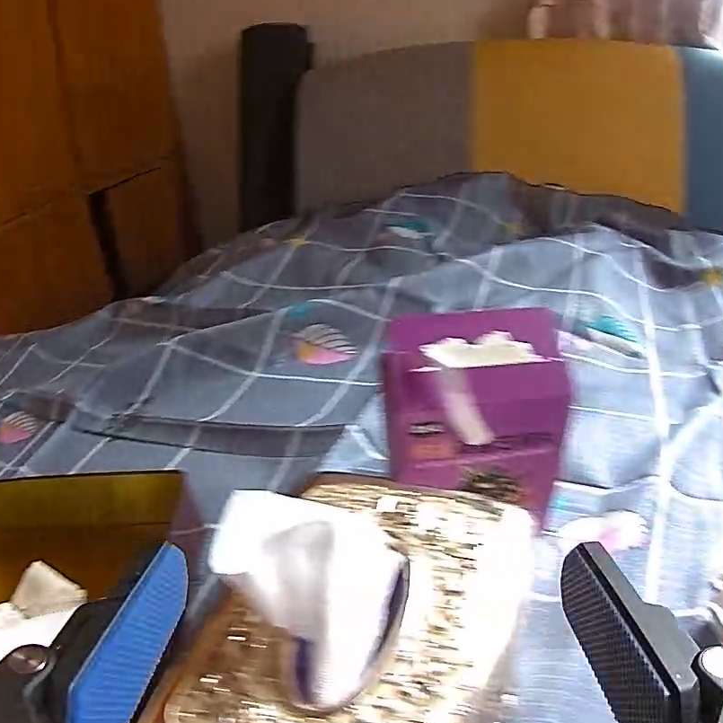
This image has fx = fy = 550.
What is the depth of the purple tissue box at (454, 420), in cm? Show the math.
Real size ≈ 10.4 cm
Edges: (384, 424), (570, 414)
Size in pixels = sqrt((570 - 384)^2 + (424 - 414)^2) = 186 px
Distance from the camera = focal length * real size / size in pixels = 550 * 10.4 / 186 = 30.8 cm
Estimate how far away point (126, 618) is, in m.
0.085
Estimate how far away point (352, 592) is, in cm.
17.6
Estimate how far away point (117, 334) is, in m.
0.715
